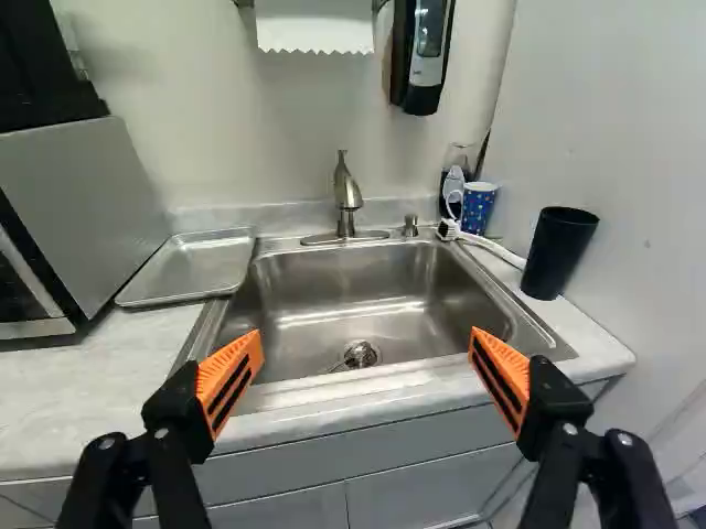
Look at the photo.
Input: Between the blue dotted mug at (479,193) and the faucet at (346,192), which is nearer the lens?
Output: The faucet
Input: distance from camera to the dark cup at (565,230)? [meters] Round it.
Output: 0.45 meters
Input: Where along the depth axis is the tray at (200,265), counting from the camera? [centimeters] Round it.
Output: 67 centimeters
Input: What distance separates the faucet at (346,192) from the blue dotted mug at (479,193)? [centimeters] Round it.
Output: 39 centimeters
